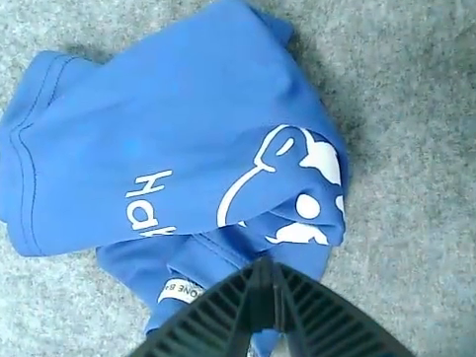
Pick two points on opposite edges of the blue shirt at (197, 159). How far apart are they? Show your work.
Physical size ≈ 17.1 cm
Edge pixels: (5, 223), (328, 117)
Size in pixels = √((328 − 5)² + (223 − 117)²) = 340 px
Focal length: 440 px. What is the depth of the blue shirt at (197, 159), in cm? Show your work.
Depth = focal length × physical size / size in pixels = 440 × 17.1 / 340 = 22.1 cm
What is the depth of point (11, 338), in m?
0.284
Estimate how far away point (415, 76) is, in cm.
23.3
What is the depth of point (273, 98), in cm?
20.5
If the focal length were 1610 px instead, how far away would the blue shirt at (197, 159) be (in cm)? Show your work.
Depth = focal length × physical size / size in pixels = 1610 × 17.1 / 340 = 81.0 cm
